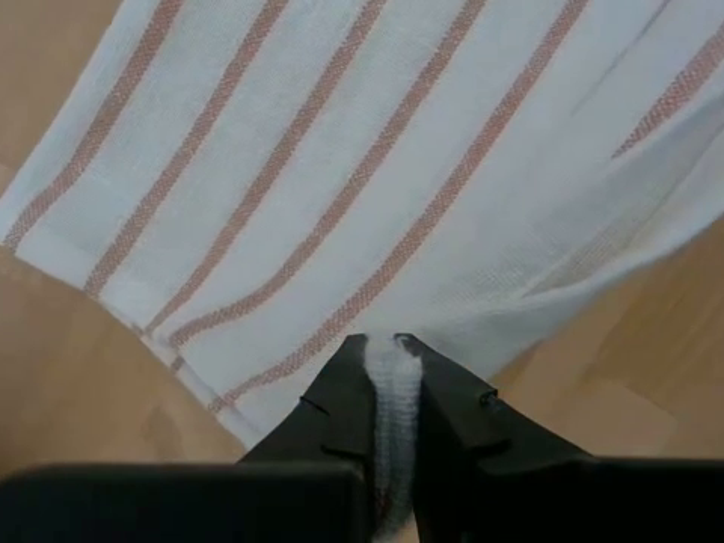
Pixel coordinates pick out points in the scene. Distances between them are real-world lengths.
Input: need distance the spot at (589,302) to the spot at (56,414)
Output: ~8.9 inches
Input: What's the camera depth reading for the spot at (141,91)?
Output: ~7.2 inches
Input: Compute the depth of the spot at (56,414) in camera coordinates.
Output: ~7.8 inches
Input: what's the real distance the spot at (299,260) to the spot at (329,30)
Output: ~3.4 inches
